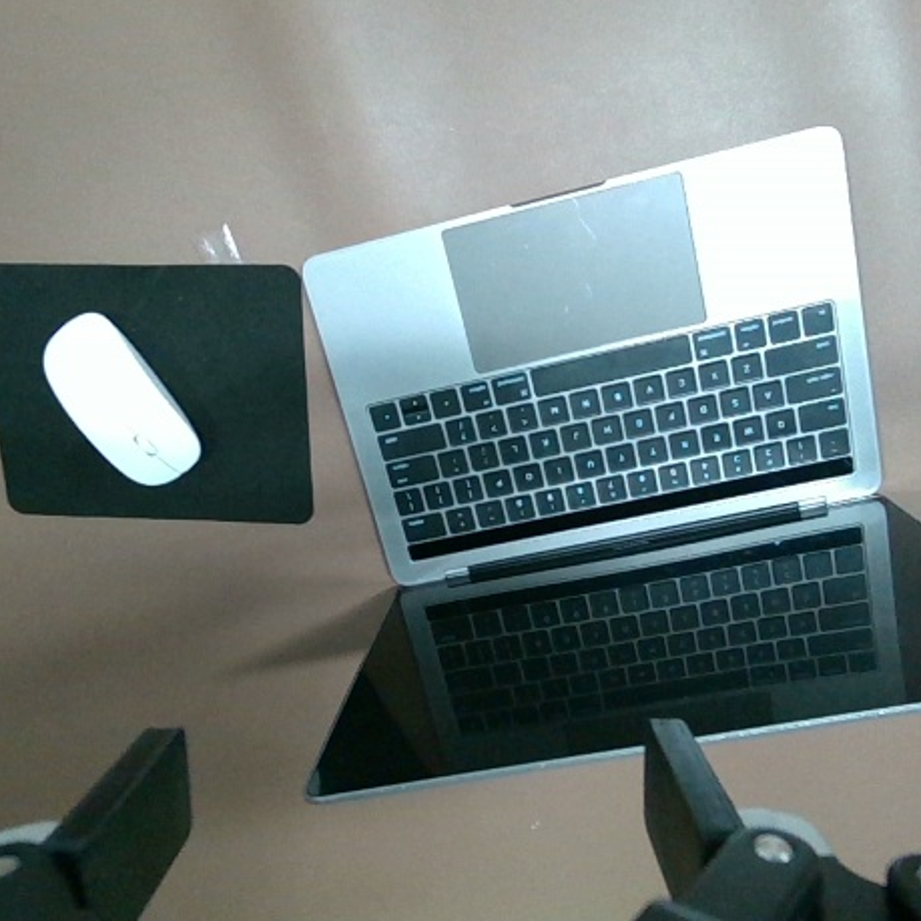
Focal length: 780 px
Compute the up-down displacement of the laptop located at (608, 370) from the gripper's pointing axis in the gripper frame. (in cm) 8.2 centimetres up.
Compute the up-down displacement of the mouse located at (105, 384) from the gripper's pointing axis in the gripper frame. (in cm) 7.4 centimetres up.
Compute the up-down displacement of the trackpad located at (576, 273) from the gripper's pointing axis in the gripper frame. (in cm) 13.5 centimetres up.
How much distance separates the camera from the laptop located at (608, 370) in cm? 44.9 centimetres.
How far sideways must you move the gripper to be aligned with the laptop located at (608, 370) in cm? 9.0 centimetres right.
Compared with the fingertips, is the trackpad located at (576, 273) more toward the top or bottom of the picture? Top.
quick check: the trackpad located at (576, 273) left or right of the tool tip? Right.
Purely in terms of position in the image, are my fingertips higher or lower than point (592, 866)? Higher.
